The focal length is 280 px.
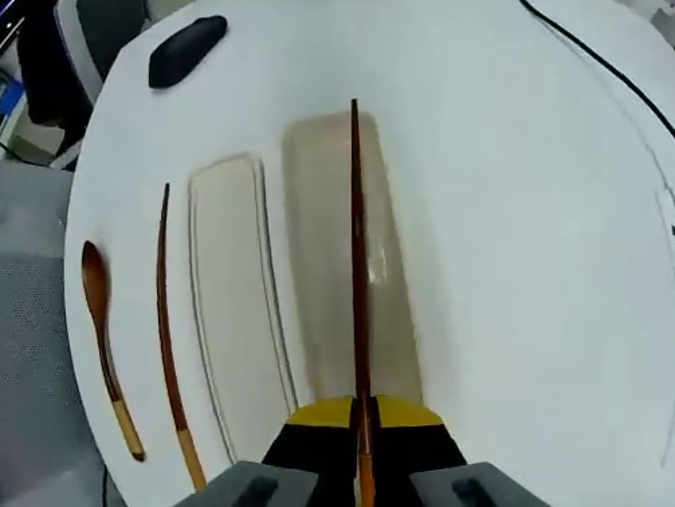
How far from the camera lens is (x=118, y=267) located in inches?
6.93

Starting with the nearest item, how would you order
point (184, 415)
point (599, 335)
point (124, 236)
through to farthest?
1. point (599, 335)
2. point (184, 415)
3. point (124, 236)

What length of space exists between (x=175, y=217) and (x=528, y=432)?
267mm

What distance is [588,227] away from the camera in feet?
0.427

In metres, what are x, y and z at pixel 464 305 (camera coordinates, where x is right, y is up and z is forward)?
(0.067, -0.027, 0.136)

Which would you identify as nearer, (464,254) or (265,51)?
(464,254)

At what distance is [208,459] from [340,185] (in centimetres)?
19.9

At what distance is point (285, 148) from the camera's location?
168mm

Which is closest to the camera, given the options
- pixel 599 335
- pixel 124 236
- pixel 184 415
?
pixel 599 335

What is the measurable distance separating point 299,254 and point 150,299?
0.116 meters

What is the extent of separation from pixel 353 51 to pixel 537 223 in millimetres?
180

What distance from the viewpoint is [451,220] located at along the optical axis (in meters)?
0.145

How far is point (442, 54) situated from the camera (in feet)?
0.552

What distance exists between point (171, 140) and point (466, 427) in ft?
0.944

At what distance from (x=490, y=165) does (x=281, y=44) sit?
0.195 meters

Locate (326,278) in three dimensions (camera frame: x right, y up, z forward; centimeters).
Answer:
(-0.6, -1.3, 14.7)

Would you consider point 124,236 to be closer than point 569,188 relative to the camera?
No

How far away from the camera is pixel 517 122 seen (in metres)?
0.150

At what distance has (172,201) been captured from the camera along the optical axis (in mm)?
176

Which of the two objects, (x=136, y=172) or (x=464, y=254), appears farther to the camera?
(x=136, y=172)

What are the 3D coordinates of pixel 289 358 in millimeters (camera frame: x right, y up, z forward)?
(-27, -56, 143)

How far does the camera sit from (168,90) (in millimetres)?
206

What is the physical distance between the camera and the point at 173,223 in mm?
172
